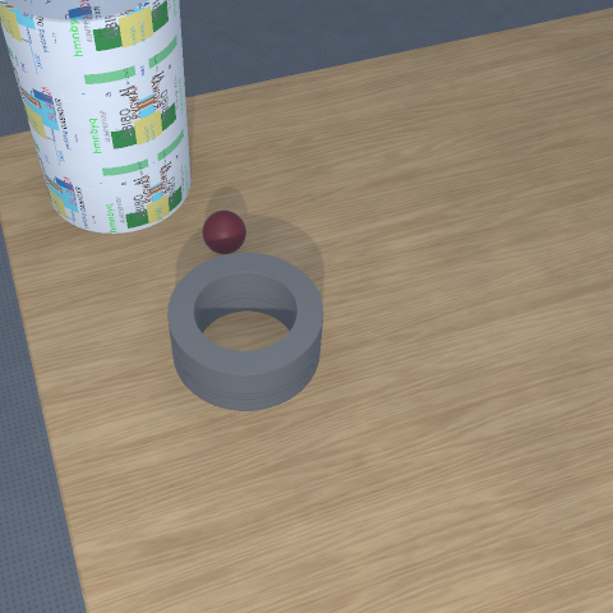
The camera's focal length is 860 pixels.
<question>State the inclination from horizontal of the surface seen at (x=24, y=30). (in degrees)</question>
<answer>89</answer>
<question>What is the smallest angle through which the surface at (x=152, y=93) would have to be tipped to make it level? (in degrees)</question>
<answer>89</answer>
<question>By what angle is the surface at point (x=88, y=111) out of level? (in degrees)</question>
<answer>89</answer>
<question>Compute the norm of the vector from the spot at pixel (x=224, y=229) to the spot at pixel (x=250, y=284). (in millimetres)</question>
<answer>64</answer>
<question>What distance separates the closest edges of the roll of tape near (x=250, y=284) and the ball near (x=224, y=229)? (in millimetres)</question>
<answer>35</answer>
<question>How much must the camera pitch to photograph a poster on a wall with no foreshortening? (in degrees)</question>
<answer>50</answer>
